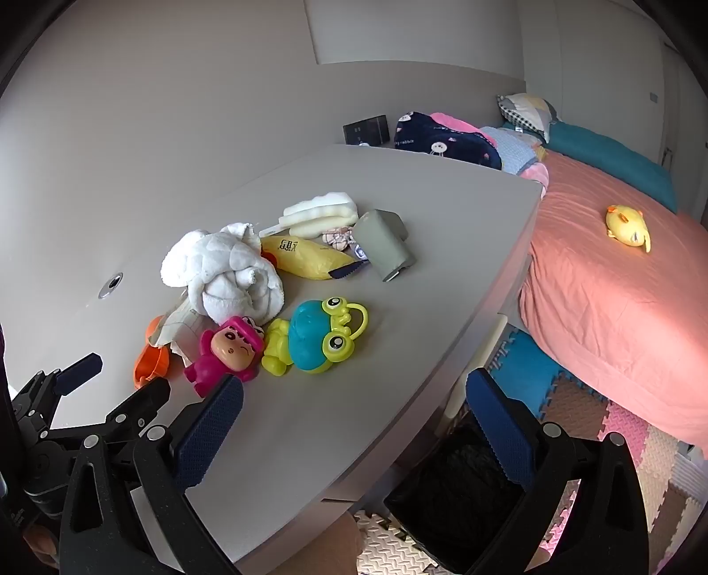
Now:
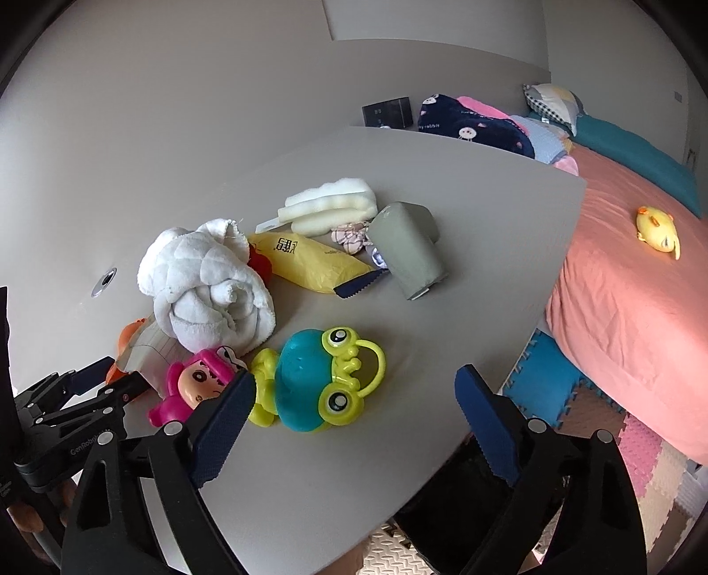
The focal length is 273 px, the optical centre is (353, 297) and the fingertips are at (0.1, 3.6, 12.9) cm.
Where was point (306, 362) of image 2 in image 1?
[312, 319]
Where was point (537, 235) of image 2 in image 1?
[490, 232]
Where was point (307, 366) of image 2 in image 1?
[313, 321]
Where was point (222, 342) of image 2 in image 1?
[245, 314]
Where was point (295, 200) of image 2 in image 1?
[292, 210]
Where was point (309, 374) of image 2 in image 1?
[315, 327]
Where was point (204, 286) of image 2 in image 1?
[231, 271]
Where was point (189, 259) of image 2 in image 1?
[220, 251]
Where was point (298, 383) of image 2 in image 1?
[308, 333]
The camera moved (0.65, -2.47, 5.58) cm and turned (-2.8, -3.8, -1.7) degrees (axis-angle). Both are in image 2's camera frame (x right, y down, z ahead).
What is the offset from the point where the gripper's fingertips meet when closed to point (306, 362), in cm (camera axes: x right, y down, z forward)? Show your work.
Match in image 1: (312, 319)
Lens distortion: small
Corrected for the turn = (312, 319) rotated by (2.8, 3.8, 1.7) degrees = (330, 305)
Disparity in y = 305 − 362 = -57 px
Pixels from centre = 305 − 297 = 8 px
Depth = (focal length × move down − pixels from centre × move ahead) / disparity = (273 × (-2.47) − 8 × 5.58) / (-57) = (-674.31 − 44.64) / (-57) = -718.95 / (-57) = 12.6 cm
Right of the camera ≈ -2.3 cm
Down from the camera ≈ 3.1 cm
Offset = (right, down, depth) − fingertips = (-2.3, 3.1, 12.6) − (0.1, 3.6, 12.9) = (-2.4, -0.5, -0.3) cm
Between the fingers? maybe
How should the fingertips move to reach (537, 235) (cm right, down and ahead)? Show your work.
Match in image 1: (490, 232)
Lens distortion: too large to triangulate
Depth ≈ 19.1 cm
Right of the camera ≈ 15.8 cm
Down from the camera ≈ -5.3 cm
Offset = (right, down, depth) − fingertips = (15.8, -5.3, 19.1) − (0.1, 3.6, 12.9) = (15.7, -8.9, 6.2) cm
Between the fingers? no
